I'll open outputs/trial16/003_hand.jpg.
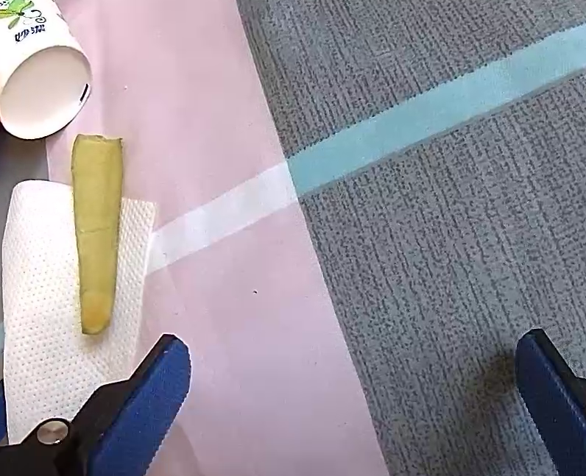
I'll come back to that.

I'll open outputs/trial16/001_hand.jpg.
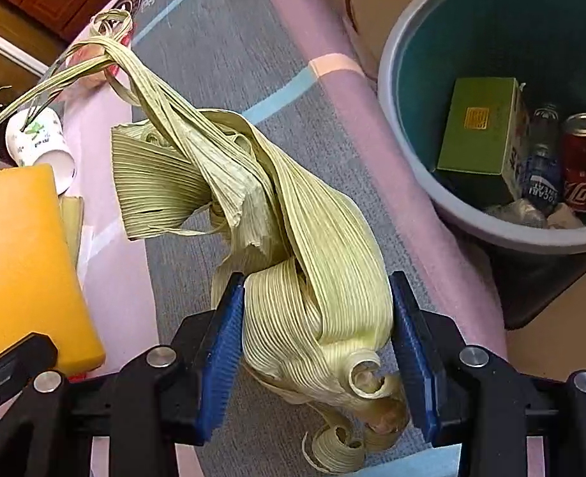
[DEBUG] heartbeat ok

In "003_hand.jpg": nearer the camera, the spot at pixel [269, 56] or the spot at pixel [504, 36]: the spot at pixel [504, 36]
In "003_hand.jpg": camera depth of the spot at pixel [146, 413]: 0.095m
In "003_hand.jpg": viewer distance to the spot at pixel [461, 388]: 0.120m
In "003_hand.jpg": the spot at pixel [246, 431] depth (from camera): 0.148m
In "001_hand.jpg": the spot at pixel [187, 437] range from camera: 0.068m
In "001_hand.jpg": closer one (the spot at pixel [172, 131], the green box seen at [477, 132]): the spot at pixel [172, 131]
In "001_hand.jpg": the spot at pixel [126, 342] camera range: 0.248m
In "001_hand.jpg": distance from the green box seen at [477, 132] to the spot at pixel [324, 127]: 0.174m
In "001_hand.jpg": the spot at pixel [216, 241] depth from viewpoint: 0.224m
